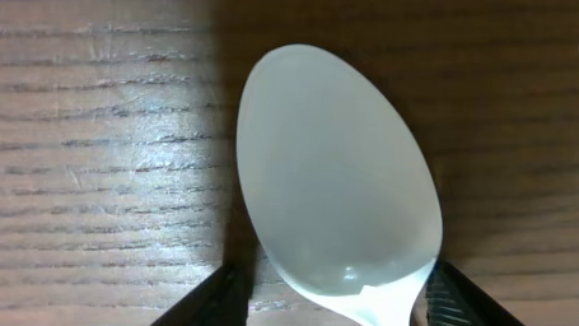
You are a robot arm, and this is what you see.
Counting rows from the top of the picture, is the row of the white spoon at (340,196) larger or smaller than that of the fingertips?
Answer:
smaller
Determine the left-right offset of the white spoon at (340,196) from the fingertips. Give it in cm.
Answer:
right by 0.2
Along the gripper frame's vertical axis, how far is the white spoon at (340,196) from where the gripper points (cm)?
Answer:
up by 2.8
